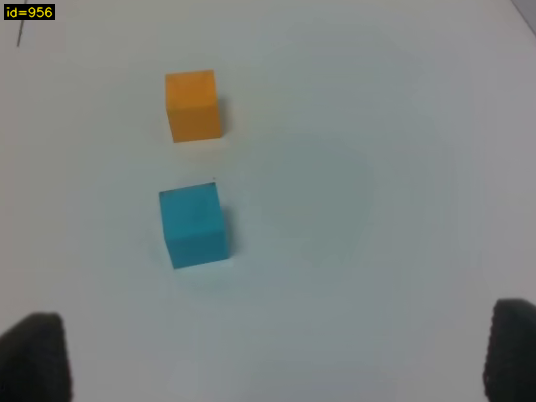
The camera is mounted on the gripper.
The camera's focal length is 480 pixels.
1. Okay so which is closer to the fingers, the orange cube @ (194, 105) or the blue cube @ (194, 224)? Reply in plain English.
I'd say the blue cube.
